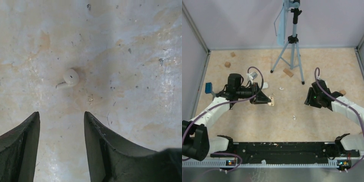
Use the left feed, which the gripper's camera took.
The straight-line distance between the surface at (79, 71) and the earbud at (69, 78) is 13 millimeters.
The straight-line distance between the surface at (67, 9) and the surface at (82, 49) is 41 millimeters.
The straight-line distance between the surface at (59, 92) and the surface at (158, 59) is 107 millimeters.
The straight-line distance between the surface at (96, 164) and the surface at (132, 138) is 110 millimeters.
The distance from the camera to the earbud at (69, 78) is 182 millimeters.
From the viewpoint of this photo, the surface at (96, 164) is 95 millimeters away.
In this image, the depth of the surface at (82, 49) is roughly 171 millimeters.
